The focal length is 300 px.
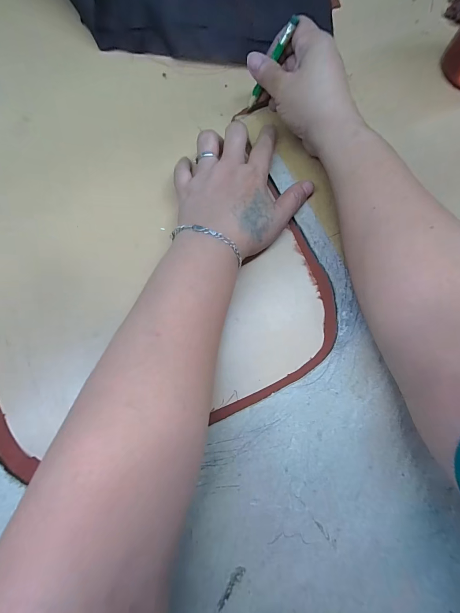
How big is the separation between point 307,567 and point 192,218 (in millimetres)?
255

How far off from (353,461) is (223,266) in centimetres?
16.8

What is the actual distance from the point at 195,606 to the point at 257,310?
200 mm

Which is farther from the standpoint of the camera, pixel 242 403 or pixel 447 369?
pixel 242 403

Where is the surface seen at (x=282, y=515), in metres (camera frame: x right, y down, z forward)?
(0.036, 0.143, 0.204)

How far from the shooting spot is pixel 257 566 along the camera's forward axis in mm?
197

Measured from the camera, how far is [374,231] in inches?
8.08

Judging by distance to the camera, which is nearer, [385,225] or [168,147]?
[385,225]

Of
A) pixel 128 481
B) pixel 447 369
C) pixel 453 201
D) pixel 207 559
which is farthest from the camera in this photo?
pixel 453 201

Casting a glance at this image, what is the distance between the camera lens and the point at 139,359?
0.158 m

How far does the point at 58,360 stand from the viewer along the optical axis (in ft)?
0.803

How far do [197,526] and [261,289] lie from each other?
6.91 inches

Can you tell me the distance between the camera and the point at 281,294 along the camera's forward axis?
24.9 centimetres

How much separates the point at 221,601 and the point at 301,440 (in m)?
0.111

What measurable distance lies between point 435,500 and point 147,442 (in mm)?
208

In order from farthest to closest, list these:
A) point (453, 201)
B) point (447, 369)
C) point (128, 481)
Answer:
point (453, 201) > point (447, 369) > point (128, 481)

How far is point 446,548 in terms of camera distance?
202mm

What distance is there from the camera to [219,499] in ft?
0.677

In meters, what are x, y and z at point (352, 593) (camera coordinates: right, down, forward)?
(0.080, 0.186, 0.194)

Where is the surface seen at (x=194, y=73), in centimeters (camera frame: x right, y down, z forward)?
(-3.7, -24.1, 30.9)

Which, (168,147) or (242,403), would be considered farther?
(168,147)

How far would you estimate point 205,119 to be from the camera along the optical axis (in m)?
0.301

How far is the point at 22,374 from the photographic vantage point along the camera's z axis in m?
0.232
